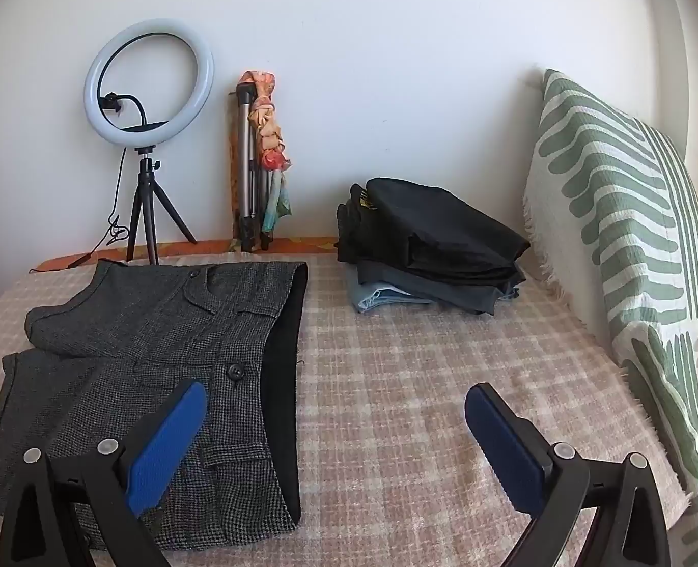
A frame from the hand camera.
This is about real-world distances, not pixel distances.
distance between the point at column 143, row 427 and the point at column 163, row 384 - 24 cm
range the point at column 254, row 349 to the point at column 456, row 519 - 25 cm
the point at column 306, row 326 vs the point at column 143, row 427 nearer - the point at column 143, row 427
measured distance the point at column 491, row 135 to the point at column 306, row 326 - 51 cm
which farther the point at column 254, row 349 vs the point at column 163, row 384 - the point at column 254, row 349
